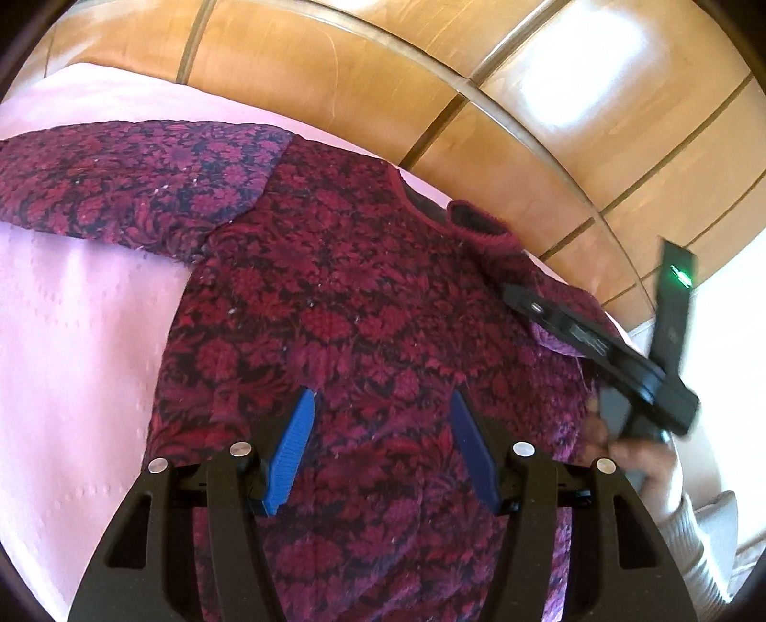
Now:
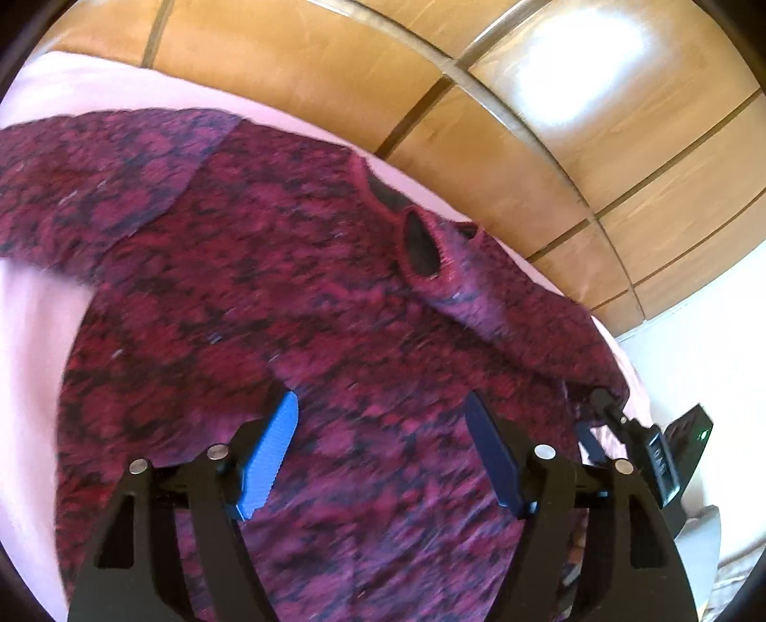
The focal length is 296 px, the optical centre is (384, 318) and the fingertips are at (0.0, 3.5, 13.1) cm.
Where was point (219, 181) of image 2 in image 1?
[290, 186]
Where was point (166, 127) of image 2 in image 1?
[232, 139]
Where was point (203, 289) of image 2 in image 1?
[295, 268]
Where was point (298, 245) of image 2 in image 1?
[360, 239]
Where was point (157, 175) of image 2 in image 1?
[238, 178]
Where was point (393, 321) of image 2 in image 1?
[438, 299]
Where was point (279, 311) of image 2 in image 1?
[354, 288]
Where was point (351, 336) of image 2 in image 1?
[408, 309]
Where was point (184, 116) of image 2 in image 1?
[246, 130]
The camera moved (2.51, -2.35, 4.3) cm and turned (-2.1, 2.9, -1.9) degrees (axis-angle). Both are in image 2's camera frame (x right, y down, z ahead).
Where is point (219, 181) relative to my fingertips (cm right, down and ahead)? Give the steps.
In image 1: (290, 186)
Lens distortion: too large to triangulate
Estimated depth ≈ 14.9 cm
Right of the camera ≈ -10.3 cm
Down from the camera ≈ -8.6 cm
From the fingertips = (right, down, depth) - fingertips = (-10.3, -8.6, 14.9) - (0.0, 3.5, 13.1) = (-10.3, -12.1, 1.8) cm
Between the fingers? no
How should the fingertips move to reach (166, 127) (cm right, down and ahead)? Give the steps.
In image 1: (232, 139)
Lens distortion: too large to triangulate
Estimated depth ≈ 13.2 cm
Right of the camera ≈ -15.4 cm
Down from the camera ≈ -13.5 cm
From the fingertips = (right, down, depth) - fingertips = (-15.4, -13.5, 13.2) - (0.0, 3.5, 13.1) = (-15.4, -17.0, 0.1) cm
Between the fingers? no
